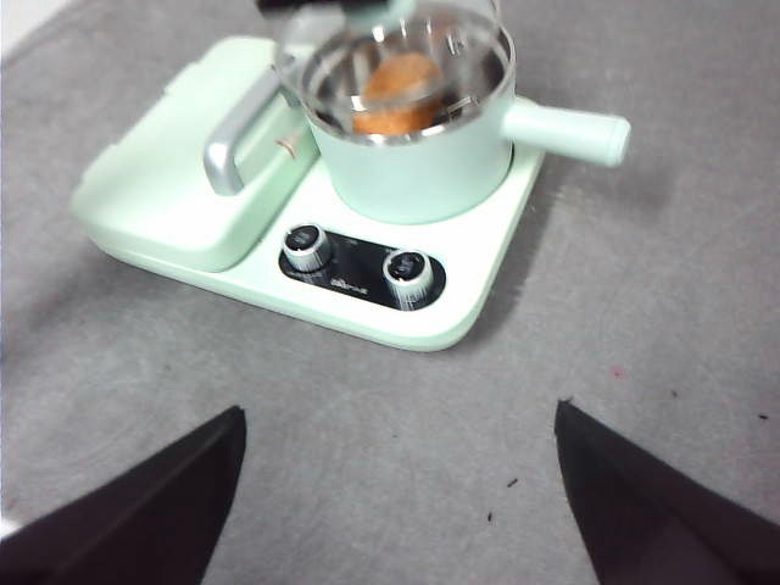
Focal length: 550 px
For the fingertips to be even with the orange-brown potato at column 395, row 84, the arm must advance 309 millimeters.
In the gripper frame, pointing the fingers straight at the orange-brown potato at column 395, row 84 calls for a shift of 3 millimeters to the left and 67 millimeters up.
